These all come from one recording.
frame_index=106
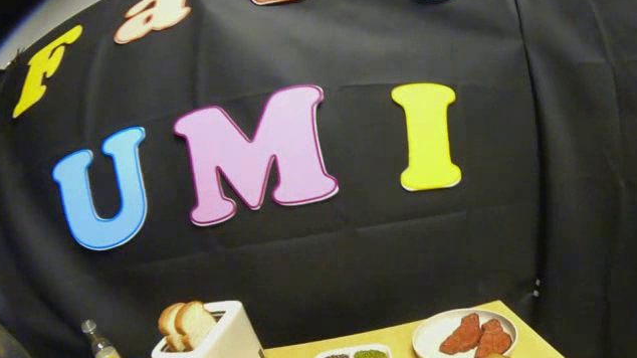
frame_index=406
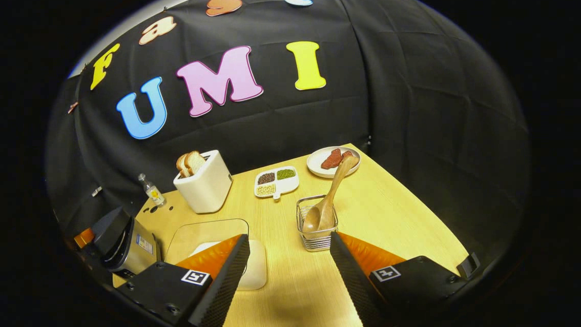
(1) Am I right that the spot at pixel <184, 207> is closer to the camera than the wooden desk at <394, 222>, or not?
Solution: no
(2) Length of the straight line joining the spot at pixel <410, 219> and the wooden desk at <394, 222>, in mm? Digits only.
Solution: 46
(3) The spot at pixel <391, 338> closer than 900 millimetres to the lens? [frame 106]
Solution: yes
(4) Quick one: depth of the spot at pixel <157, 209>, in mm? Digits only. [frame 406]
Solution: 584
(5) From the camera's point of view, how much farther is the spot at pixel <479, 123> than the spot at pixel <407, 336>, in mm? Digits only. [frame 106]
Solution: 243
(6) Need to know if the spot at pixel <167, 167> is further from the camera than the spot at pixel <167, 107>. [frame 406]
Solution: yes
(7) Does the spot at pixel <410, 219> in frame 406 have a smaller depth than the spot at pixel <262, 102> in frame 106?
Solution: yes
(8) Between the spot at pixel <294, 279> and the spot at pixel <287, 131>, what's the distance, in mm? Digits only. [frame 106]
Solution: 408
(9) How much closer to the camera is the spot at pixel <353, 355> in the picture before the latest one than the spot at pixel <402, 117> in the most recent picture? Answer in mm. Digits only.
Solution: 160
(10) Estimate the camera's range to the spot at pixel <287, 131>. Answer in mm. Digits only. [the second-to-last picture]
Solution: 782
